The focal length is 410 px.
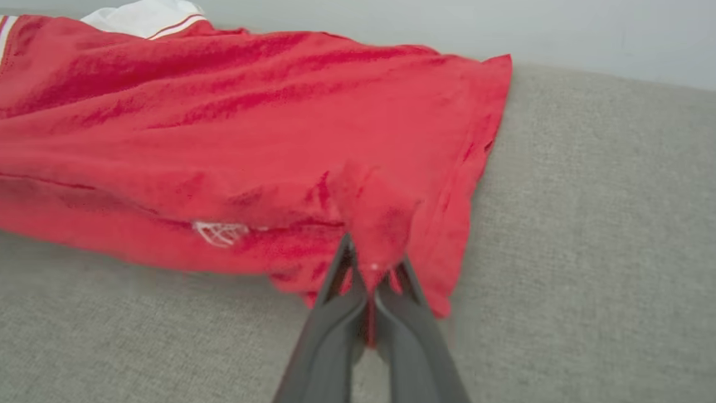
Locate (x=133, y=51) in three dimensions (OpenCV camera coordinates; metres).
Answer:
(-0.171, -0.114, 0.311)

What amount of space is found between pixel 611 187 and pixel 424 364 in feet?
0.70

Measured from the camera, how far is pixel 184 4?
0.38 meters

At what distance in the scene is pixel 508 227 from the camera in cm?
20.9

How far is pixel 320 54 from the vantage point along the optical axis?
32.2 cm

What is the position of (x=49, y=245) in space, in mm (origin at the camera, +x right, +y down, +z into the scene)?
(-166, 24, 215)

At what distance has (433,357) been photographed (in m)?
0.07

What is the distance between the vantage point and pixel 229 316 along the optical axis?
0.18m

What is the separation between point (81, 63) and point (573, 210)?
1.155 feet

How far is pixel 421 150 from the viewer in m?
0.24

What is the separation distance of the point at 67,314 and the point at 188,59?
8.22 inches

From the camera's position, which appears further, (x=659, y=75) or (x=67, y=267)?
(x=659, y=75)

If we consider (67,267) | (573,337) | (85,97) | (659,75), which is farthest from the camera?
(659,75)

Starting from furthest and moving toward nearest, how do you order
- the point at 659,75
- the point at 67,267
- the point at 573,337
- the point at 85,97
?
the point at 659,75
the point at 85,97
the point at 67,267
the point at 573,337

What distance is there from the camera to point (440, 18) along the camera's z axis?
482 millimetres

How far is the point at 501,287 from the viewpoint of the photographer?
187 mm

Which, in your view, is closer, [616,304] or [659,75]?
[616,304]

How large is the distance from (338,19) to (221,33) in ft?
0.72

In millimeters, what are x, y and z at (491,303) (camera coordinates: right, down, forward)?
(61, 46, 182)

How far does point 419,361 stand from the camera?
0.07 meters

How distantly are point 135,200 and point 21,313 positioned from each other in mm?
86

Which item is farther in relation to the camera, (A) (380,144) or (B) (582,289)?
(A) (380,144)

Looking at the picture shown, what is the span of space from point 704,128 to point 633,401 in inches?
8.43
